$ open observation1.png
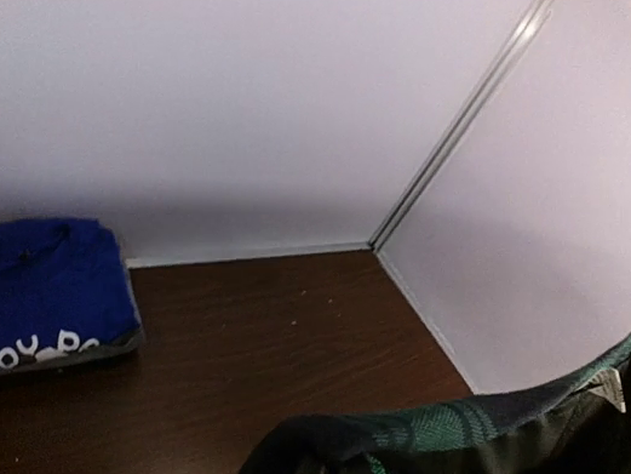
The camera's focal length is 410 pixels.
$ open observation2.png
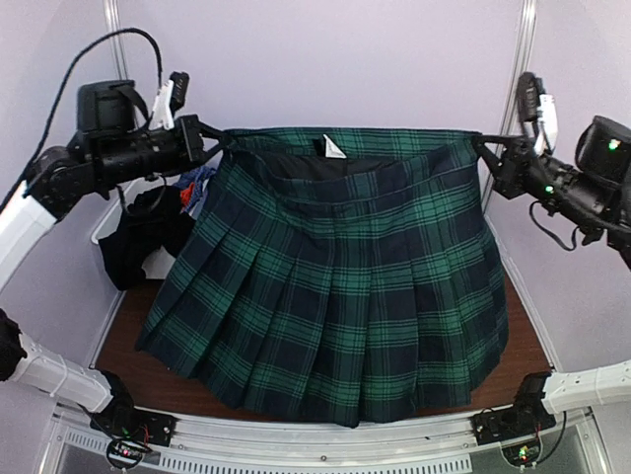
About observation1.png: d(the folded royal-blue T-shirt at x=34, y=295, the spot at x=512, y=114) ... 92cm
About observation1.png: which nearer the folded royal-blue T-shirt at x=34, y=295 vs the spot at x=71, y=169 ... The folded royal-blue T-shirt at x=34, y=295
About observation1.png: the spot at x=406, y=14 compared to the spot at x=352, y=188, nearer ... The spot at x=406, y=14
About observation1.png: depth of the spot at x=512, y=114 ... 78cm
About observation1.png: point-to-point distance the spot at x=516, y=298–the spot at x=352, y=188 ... 42cm
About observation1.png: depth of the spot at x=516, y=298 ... 77cm
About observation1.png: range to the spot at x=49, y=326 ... 42cm
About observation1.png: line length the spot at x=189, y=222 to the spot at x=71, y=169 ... 24cm
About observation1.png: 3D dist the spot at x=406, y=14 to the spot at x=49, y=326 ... 70cm
